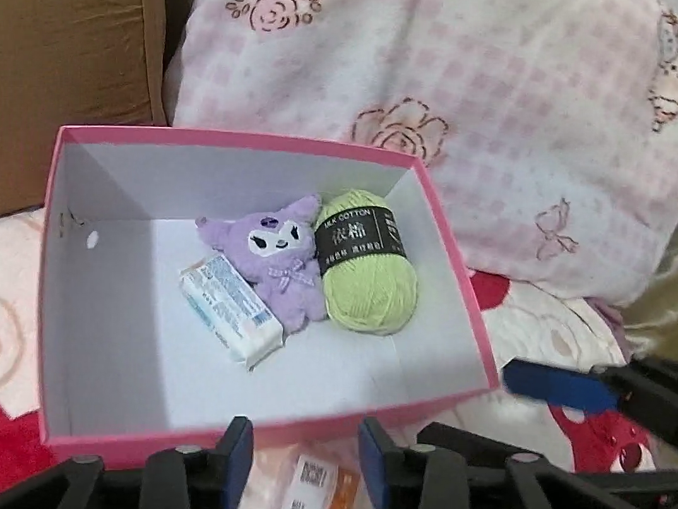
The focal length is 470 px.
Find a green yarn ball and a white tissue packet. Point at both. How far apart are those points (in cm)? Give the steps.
Green yarn ball: at (369, 270), depth ≈ 35.6 cm
White tissue packet: at (231, 308), depth ≈ 35.3 cm
Offset in the image plane ≈ 10.8 cm
Depth offset = 35.6 - 35.3 = 0.3 cm
Straight-line distance = √(offset in the image plane² + depth offset²) = √(10.8² + 0.3²) = 10.8 cm
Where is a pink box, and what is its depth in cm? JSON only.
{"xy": [448, 257], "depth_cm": 35.1}
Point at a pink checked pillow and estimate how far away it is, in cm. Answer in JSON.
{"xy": [486, 87], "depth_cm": 35.5}
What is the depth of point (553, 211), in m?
0.438
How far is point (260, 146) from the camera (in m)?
0.330
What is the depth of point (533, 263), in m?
0.483
